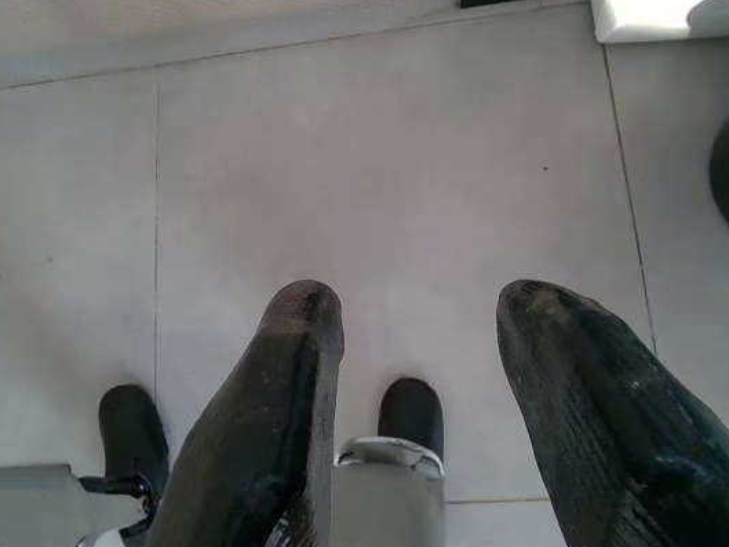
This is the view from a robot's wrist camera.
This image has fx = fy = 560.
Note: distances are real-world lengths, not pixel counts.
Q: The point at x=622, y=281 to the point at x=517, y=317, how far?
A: approx. 603 millimeters
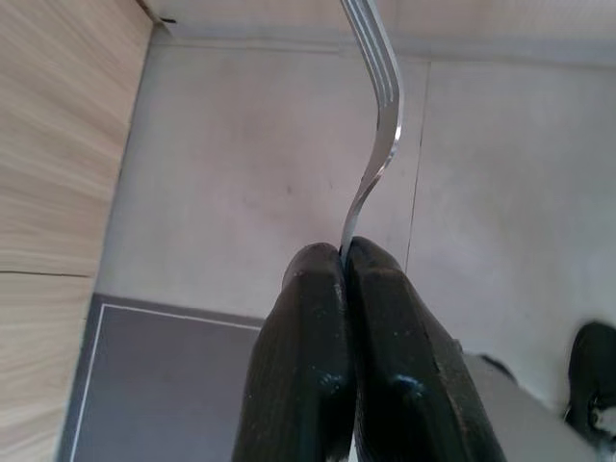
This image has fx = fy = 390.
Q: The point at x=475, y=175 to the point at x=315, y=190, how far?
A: approx. 290 millimeters
